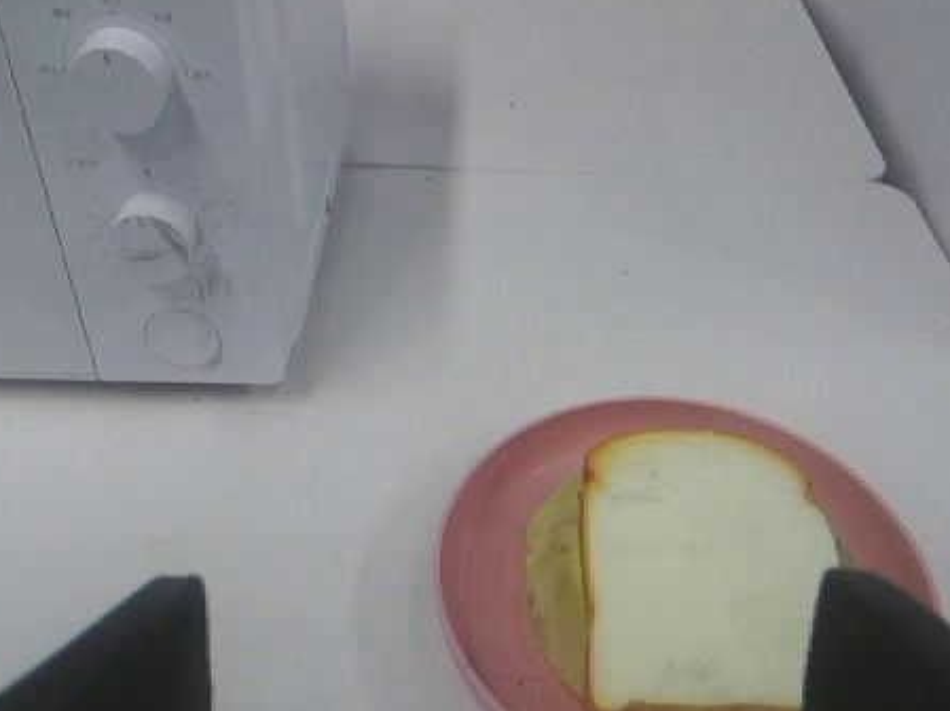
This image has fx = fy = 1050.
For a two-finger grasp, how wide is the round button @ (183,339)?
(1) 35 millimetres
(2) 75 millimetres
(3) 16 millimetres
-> 1
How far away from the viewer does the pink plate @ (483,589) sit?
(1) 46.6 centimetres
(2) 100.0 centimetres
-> 1
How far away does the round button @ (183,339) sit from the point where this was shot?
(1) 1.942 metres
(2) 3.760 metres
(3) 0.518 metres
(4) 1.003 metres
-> 3
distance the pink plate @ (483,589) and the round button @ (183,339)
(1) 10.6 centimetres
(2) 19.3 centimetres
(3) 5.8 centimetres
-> 2
